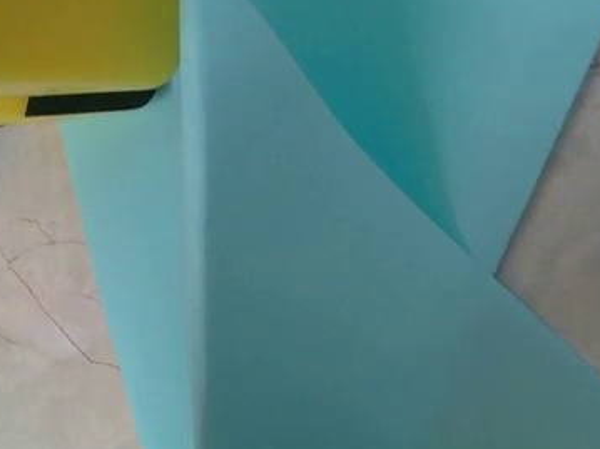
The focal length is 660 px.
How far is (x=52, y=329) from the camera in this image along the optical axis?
0.133 meters

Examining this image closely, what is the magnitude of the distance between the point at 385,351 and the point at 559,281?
1.02 inches

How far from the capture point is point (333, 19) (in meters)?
0.098

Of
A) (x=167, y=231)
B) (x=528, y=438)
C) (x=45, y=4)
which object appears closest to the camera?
(x=45, y=4)

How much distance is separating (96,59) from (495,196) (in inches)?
2.13

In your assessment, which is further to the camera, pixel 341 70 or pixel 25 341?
pixel 25 341

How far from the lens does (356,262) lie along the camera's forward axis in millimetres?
96

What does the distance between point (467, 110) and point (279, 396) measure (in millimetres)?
50

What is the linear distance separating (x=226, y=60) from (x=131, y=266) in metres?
0.044

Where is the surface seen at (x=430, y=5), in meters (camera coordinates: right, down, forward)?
(0.018, -0.030, 0.093)

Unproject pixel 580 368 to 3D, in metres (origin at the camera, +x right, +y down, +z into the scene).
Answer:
(0.037, 0.019, 0.086)

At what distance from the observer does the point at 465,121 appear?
9.2 cm

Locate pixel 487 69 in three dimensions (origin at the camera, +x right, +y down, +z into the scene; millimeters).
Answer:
(25, -21, 91)

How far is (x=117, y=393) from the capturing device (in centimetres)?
12.4

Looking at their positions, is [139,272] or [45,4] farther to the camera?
[139,272]

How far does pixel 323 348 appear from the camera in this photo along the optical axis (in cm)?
9.8

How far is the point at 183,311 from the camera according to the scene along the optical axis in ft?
0.382

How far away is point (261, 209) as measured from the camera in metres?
0.100

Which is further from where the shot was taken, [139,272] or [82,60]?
[139,272]

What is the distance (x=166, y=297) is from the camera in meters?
0.118

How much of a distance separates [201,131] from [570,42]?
53 mm

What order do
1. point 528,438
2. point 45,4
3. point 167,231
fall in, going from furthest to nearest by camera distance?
point 167,231
point 528,438
point 45,4

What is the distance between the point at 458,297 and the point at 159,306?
55mm
